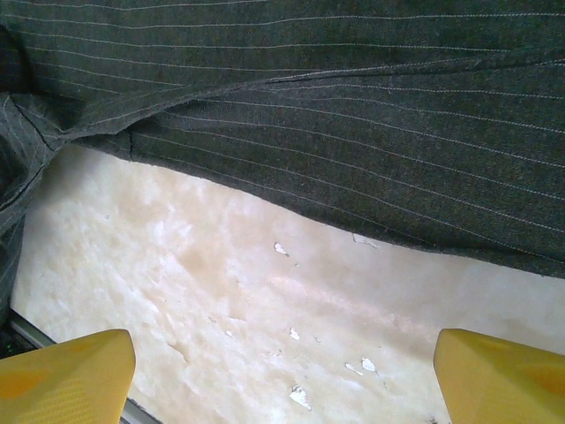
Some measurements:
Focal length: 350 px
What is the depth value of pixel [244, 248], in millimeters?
I'd say 226 millimeters.

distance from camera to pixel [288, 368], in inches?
Looks like 8.8 inches.

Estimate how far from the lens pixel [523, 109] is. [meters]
I'd say 0.133 meters.

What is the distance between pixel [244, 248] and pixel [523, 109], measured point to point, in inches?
Roughly 6.4 inches in a straight line.

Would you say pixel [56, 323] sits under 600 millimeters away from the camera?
yes

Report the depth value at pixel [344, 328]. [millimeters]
Roughly 197 millimeters.

